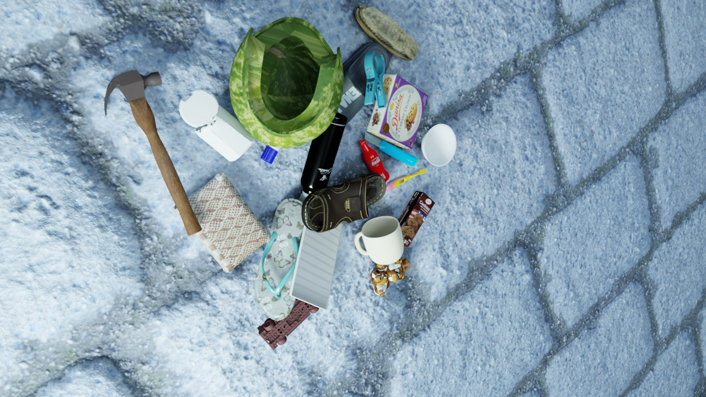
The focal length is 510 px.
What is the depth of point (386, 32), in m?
1.176
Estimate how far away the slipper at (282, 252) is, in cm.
110.4
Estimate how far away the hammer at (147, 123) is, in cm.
95.8
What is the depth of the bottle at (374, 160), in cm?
123.3
